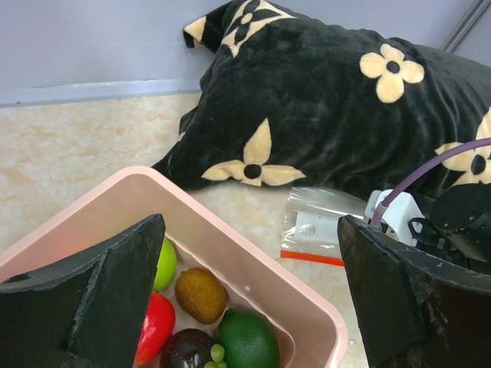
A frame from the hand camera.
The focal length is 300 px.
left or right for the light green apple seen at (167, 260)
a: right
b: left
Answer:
b
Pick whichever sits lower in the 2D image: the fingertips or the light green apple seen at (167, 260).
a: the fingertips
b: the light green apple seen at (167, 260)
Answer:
b
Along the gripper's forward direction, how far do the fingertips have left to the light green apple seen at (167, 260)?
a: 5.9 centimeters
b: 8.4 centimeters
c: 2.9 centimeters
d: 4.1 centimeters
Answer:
b
